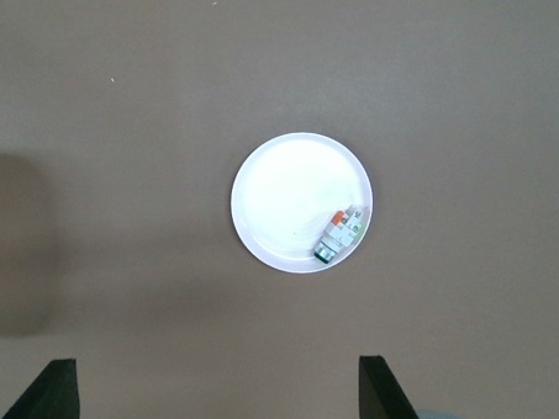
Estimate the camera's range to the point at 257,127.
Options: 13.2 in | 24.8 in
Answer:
24.8 in
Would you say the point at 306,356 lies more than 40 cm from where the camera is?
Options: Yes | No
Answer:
Yes
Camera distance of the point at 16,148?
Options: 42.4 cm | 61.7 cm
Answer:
61.7 cm
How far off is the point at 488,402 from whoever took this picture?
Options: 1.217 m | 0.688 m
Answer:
0.688 m
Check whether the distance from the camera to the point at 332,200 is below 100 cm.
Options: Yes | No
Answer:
Yes
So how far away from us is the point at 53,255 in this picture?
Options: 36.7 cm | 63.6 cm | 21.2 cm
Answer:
63.6 cm
